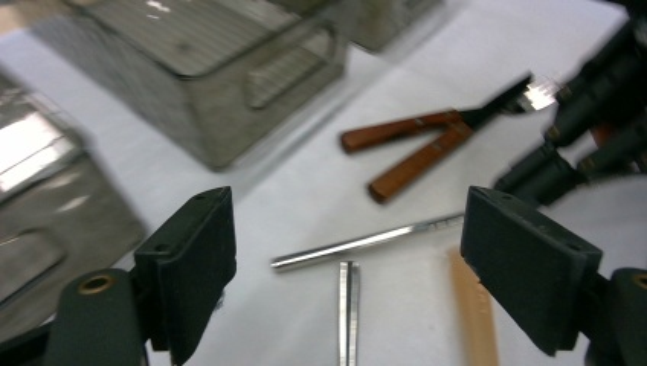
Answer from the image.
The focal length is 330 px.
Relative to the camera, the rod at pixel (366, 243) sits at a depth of 195 mm.
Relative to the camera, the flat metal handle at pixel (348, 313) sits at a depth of 172 mm.
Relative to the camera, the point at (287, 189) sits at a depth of 214 mm.
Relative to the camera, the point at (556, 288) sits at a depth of 68 mm.
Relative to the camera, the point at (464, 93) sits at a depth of 283 mm.
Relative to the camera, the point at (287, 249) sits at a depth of 190 mm.
